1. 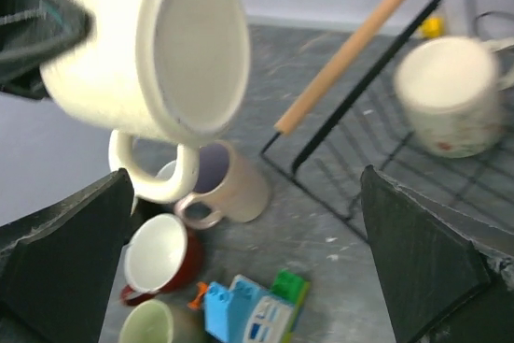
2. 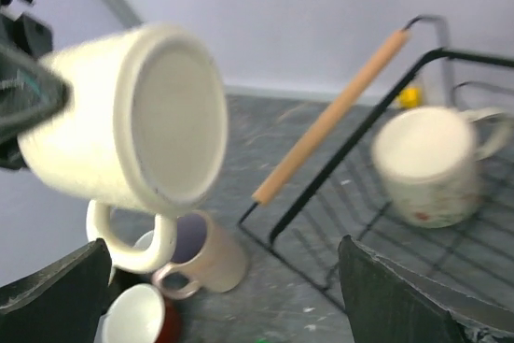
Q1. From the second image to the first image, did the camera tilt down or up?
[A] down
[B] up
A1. [A]

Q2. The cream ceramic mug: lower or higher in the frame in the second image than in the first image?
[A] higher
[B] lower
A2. [B]

